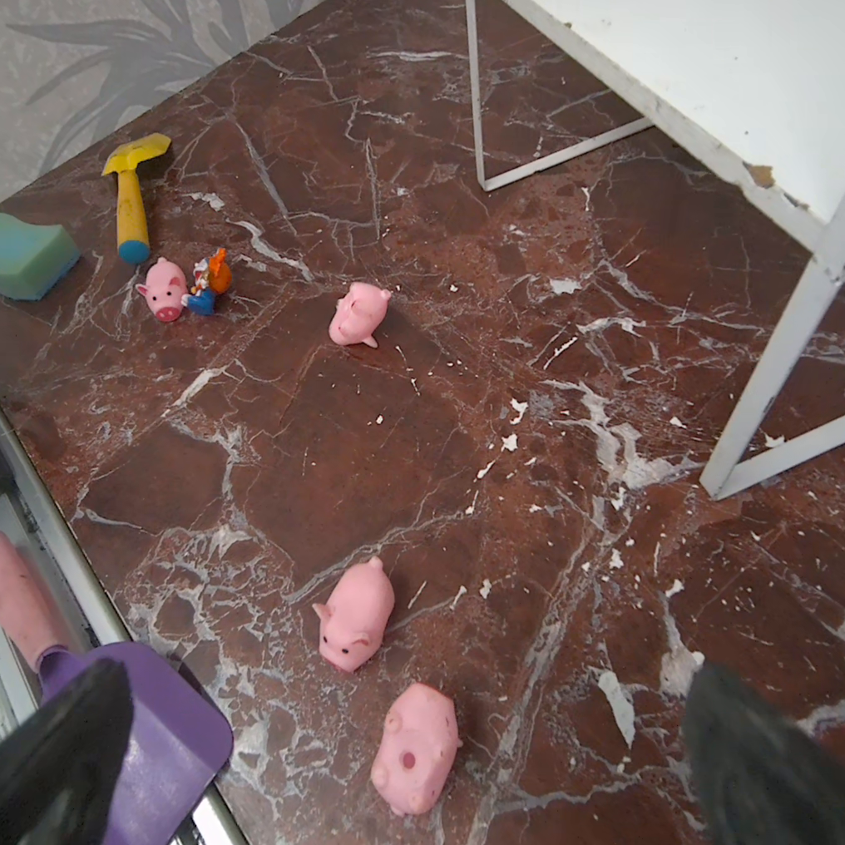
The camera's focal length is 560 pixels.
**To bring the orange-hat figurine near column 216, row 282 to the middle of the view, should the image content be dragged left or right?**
Right.

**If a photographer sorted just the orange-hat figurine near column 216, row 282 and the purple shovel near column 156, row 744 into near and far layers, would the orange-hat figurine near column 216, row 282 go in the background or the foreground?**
The background.

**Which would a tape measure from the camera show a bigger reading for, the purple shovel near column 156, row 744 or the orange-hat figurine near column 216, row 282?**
The orange-hat figurine.

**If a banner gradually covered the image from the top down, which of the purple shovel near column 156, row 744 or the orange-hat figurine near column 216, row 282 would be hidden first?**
The orange-hat figurine.

